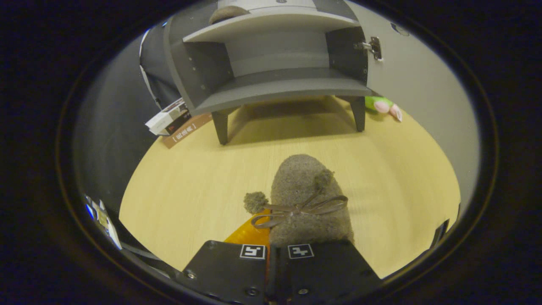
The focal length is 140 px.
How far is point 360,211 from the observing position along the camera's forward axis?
0.160m

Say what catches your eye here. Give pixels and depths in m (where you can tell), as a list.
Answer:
- green plush toy [381, 106]: 0.266 m
- fuzzy grey-brown slipper shoe [303, 186]
- grey shoe cabinet [271, 71]
- pale yellow wood-grain worktop [182, 186]: 0.268 m

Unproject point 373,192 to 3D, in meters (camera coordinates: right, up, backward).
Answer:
(0.158, -0.063, -0.176)

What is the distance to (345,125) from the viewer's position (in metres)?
0.318

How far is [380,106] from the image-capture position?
26.8 centimetres

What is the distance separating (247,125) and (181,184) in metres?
0.262

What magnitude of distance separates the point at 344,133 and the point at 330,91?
15.2 centimetres

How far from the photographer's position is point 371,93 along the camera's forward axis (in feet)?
0.550

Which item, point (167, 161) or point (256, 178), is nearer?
point (256, 178)

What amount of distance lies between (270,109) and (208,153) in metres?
0.261

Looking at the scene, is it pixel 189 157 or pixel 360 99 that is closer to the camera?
pixel 360 99

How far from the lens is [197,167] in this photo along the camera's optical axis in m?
0.308

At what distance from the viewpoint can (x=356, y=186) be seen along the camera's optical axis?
0.630 feet

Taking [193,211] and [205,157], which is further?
[205,157]

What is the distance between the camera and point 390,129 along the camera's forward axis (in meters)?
0.274

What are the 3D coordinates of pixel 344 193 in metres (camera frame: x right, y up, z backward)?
(0.106, -0.062, -0.189)

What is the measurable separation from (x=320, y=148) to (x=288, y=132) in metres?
0.097

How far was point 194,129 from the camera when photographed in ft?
1.517
